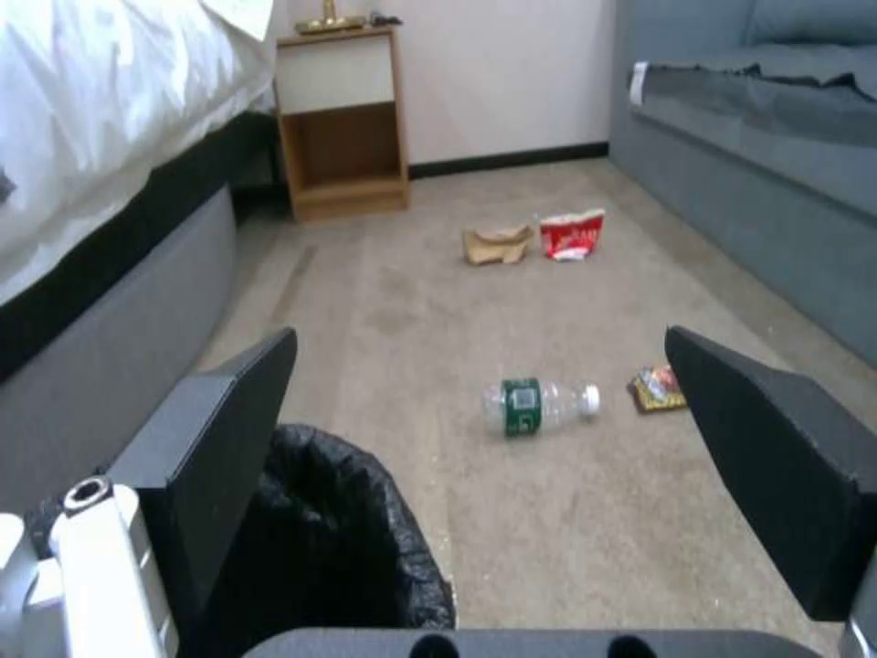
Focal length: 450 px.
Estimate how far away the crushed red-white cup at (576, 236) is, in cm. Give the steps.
Actual size ≈ 15.3 cm
Endpoints: (542, 242), (601, 232)
Apparent size = √((601 − 542)² + (242 − 232)²) = 60 px
Depth = focal length × actual size / apparent size = 450 × 15.3 / 60 = 114.8 cm
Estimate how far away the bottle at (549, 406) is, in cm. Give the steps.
Actual size ≈ 17.5 cm
Endpoints: (484, 409), (599, 404)
Apparent size = √((599 − 484)² + (409 − 404)²) = 115 px
Depth = focal length × actual size / apparent size = 450 × 17.5 / 115 = 68.5 cm
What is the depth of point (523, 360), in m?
0.836
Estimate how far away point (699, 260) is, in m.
1.074
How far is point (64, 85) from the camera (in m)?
0.582
